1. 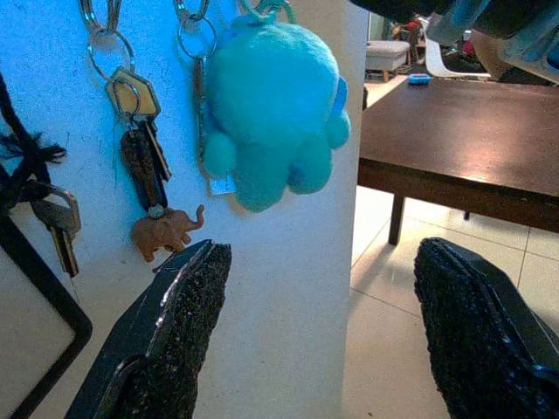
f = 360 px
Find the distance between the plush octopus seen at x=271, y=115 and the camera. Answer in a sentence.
The camera sees the plush octopus seen at x=271, y=115 at a depth of 16.8 centimetres.
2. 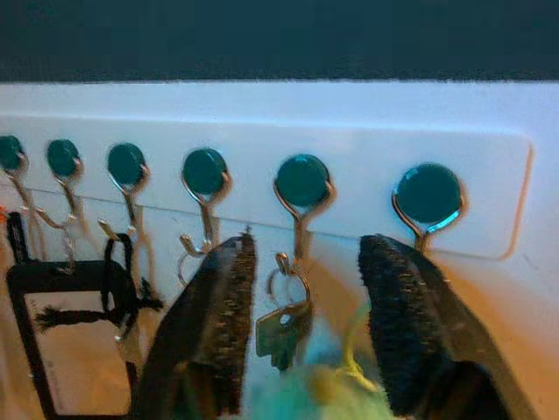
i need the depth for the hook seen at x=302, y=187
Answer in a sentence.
The camera is separated from the hook seen at x=302, y=187 by 12.1 centimetres.
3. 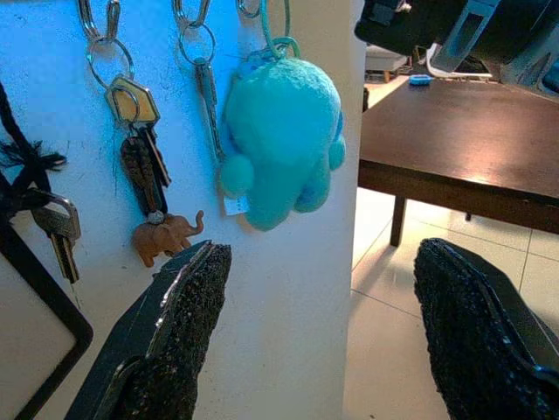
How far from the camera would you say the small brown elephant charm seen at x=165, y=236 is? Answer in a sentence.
The distance from the camera to the small brown elephant charm seen at x=165, y=236 is 16.0 centimetres.
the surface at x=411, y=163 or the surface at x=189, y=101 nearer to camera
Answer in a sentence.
Of the surface at x=411, y=163 and the surface at x=189, y=101, nearest the camera position is the surface at x=189, y=101.
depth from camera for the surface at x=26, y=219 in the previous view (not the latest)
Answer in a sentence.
Relative to the camera, the surface at x=26, y=219 in the previous view (not the latest) sits at a depth of 18.9 centimetres.
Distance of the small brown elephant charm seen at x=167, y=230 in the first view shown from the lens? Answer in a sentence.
The distance between the lens and the small brown elephant charm seen at x=167, y=230 in the first view shown is 15.9 centimetres.
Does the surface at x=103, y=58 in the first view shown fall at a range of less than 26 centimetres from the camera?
yes
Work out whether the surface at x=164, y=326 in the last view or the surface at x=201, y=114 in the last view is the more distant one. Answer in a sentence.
For the surface at x=164, y=326 in the last view versus the surface at x=201, y=114 in the last view, the deeper object is the surface at x=201, y=114 in the last view.
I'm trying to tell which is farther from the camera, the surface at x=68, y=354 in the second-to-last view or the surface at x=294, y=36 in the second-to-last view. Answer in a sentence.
Measured from the camera, the farther of the surface at x=68, y=354 in the second-to-last view and the surface at x=294, y=36 in the second-to-last view is the surface at x=68, y=354 in the second-to-last view.
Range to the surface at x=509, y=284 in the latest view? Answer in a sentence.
The surface at x=509, y=284 in the latest view is at a depth of 7.8 centimetres.
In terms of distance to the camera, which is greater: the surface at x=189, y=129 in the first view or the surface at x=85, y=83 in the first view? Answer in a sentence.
Seen from the camera, of the surface at x=189, y=129 in the first view and the surface at x=85, y=83 in the first view the further one is the surface at x=189, y=129 in the first view.
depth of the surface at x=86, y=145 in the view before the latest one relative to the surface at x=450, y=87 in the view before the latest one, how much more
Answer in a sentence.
The additional distance from the camera to the surface at x=86, y=145 in the view before the latest one, beyond the surface at x=450, y=87 in the view before the latest one, is 5.9 centimetres.
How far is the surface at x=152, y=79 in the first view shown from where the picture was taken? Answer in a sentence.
Seen from the camera, the surface at x=152, y=79 in the first view shown lies at a depth of 14.5 centimetres.
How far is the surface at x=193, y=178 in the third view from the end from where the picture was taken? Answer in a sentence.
Measured from the camera, the surface at x=193, y=178 in the third view from the end is 17.6 centimetres away.
